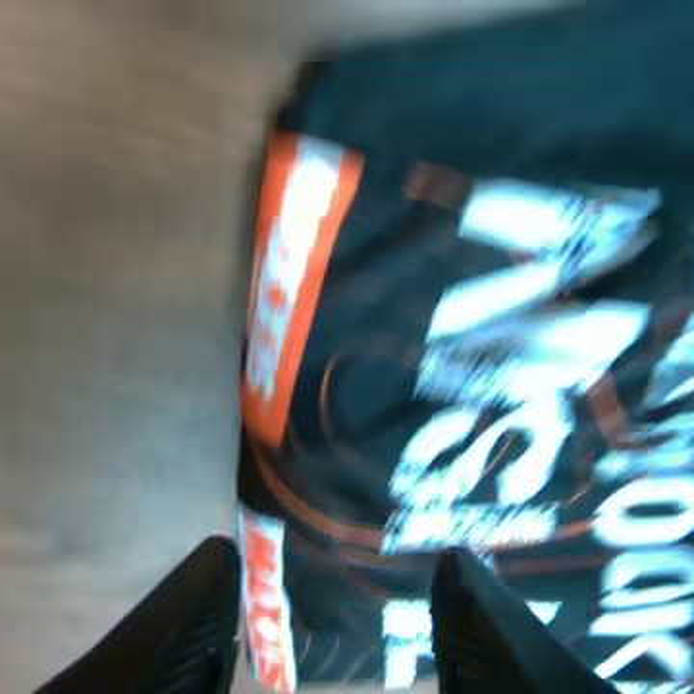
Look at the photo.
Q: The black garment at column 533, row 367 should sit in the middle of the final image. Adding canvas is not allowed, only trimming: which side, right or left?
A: left
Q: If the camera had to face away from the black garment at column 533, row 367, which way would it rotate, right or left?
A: left
